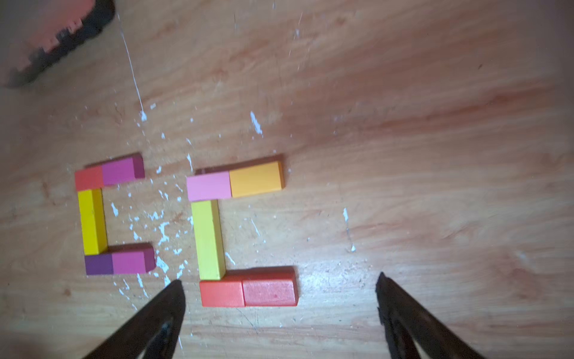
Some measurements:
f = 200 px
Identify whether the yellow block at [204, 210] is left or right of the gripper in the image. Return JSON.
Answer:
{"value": "left"}
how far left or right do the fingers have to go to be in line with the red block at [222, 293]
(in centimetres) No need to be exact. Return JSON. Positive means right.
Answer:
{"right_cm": -7}
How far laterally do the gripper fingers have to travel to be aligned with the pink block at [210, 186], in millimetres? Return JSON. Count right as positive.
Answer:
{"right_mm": -88}
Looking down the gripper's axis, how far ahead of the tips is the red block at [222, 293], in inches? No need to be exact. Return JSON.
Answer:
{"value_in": 4}
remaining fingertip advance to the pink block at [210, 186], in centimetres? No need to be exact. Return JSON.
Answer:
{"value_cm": 15}
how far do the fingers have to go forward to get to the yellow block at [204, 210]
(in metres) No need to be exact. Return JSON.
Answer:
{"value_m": 0.14}
